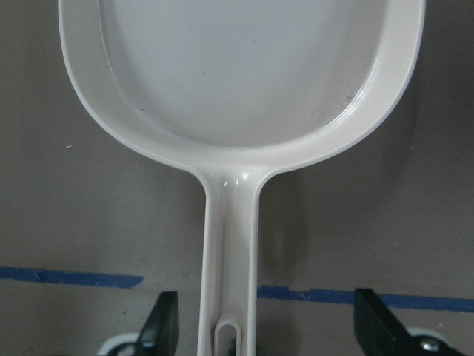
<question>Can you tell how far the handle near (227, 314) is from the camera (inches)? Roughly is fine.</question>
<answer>7 inches</answer>
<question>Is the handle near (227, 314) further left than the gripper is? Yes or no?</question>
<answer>yes</answer>
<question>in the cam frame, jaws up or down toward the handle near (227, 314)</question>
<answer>down</answer>
